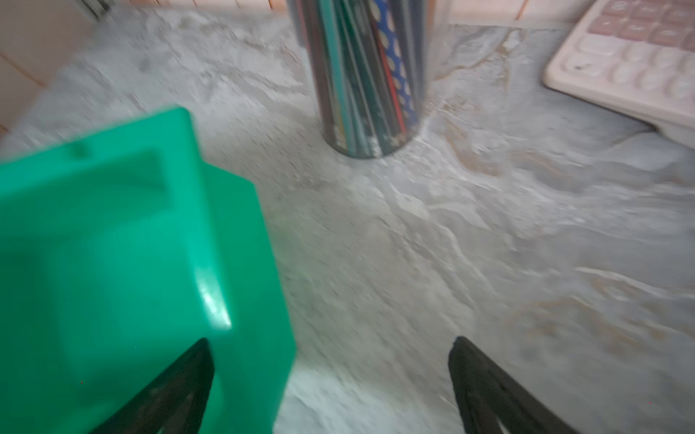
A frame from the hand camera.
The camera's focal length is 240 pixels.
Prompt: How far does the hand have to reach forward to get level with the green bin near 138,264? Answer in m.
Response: 0.058 meters

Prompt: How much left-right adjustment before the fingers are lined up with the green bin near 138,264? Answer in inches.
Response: 4.8 inches to the left

